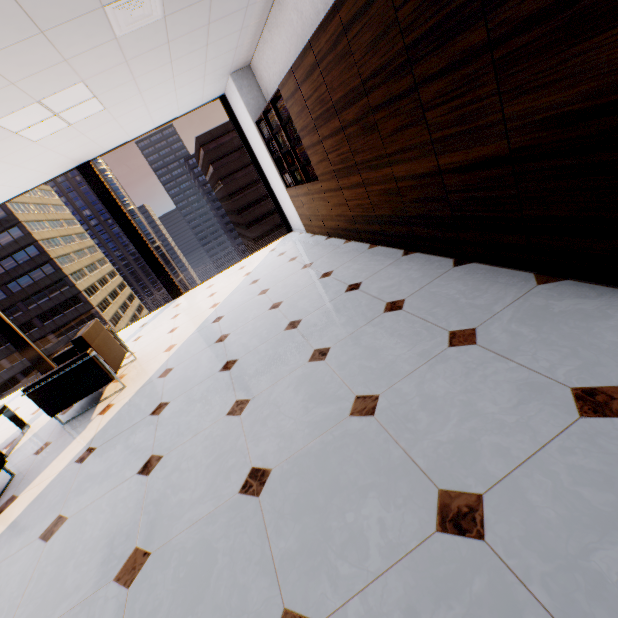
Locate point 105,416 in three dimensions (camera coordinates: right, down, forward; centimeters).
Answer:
(-221, 116, 345)

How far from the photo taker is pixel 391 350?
222 centimetres

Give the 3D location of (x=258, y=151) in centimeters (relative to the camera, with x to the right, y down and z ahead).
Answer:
(-102, -318, 644)

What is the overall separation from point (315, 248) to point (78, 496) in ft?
13.8

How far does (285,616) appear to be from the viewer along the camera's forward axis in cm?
120

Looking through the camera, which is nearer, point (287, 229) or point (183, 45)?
point (183, 45)

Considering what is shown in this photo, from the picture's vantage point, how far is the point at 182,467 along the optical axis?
2.17 meters

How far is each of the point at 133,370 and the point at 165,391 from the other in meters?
1.34

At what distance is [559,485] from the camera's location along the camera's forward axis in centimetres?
116

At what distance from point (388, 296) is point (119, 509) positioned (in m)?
2.55

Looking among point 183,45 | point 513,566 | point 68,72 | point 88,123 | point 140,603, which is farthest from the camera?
point 88,123

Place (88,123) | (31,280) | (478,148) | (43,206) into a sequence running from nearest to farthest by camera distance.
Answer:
1. (478,148)
2. (88,123)
3. (31,280)
4. (43,206)

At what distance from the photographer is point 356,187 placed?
372 cm

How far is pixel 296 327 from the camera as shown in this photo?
3.18 metres

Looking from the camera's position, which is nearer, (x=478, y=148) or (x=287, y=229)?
(x=478, y=148)

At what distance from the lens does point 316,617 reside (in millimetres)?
1153

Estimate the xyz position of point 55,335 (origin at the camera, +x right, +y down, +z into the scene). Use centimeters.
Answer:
(-4591, 478, 5752)

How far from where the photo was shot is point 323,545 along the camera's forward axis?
135 centimetres

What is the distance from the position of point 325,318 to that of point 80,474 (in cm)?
249

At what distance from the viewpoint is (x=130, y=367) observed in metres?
4.47

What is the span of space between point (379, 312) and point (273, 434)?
1309 mm

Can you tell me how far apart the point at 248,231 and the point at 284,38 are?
59885mm

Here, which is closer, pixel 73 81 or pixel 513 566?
pixel 513 566
